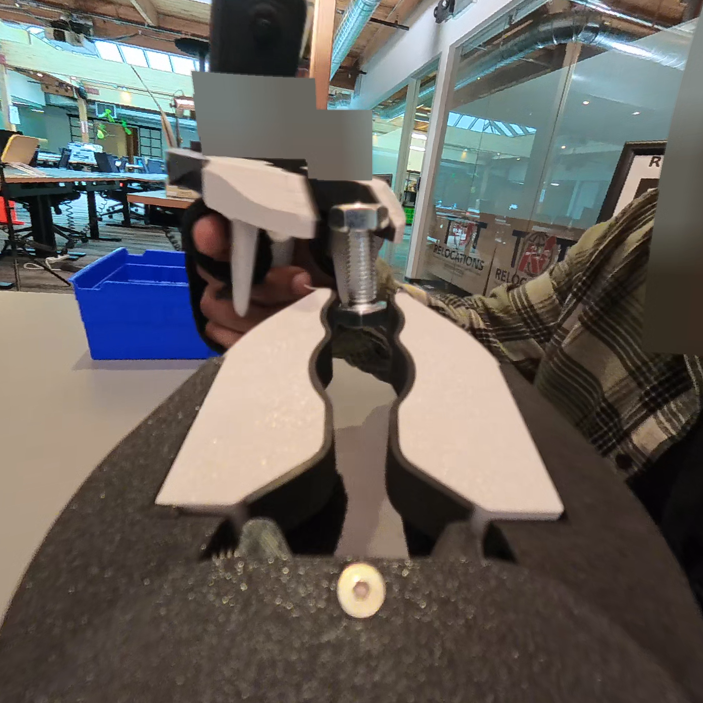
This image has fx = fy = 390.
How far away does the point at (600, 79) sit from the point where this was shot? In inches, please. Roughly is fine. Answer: About 100 in
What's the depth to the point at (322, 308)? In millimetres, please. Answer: About 113 mm
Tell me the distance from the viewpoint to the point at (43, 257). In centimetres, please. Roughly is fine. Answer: About 342 cm
